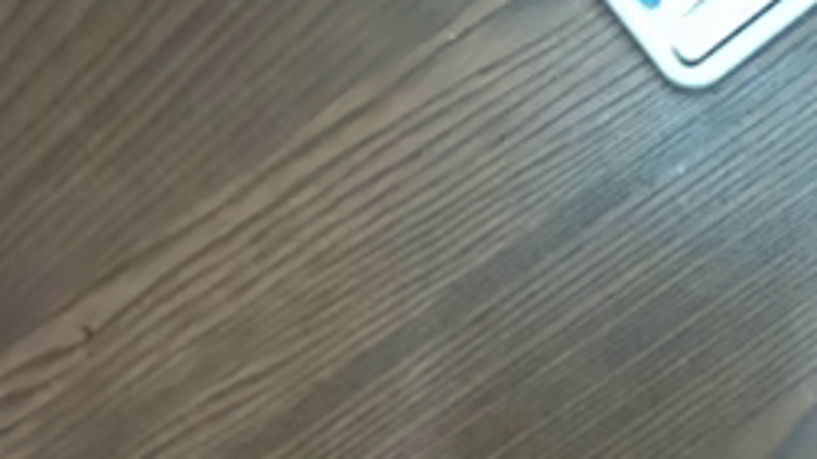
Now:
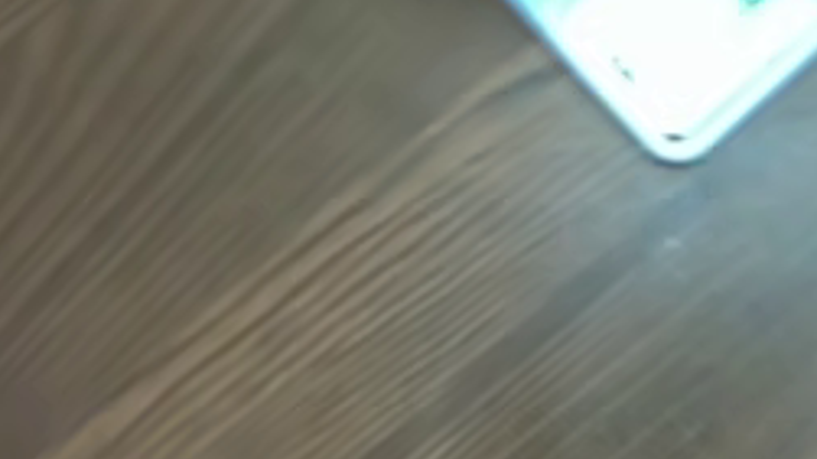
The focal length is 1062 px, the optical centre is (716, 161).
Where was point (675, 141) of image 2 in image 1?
[689, 66]
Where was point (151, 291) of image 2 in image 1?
[148, 178]
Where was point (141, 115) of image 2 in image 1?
out of view
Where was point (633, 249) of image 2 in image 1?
[638, 169]
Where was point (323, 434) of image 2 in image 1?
[315, 333]
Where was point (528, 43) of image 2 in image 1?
out of view
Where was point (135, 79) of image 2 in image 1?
out of view
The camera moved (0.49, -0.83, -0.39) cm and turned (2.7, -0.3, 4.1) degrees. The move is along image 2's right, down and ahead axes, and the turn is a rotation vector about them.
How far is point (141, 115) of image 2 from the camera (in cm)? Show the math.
Same point in image 1: out of view, so can't triangulate
Depth ≈ 36.1 cm
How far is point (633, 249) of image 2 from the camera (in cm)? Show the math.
Same point in image 1: (638, 169)
Lens distortion: small
Corrected for the turn = (638, 169) rotated by (-2.7, 0.3, -4.1) degrees = (646, 224)
Parallax in y = 224 - 249 = -25 px
Pixels from centre = 224 - 161 = 63 px
Depth = (focal length · move down - pixels from centre · move ahead) / parallax = (1062 · (-0.83) - 63 · (-0.39)) / (-25) = (-881.46 - (-24.57)) / (-25) = -856.89 / (-25) = 34.3 cm
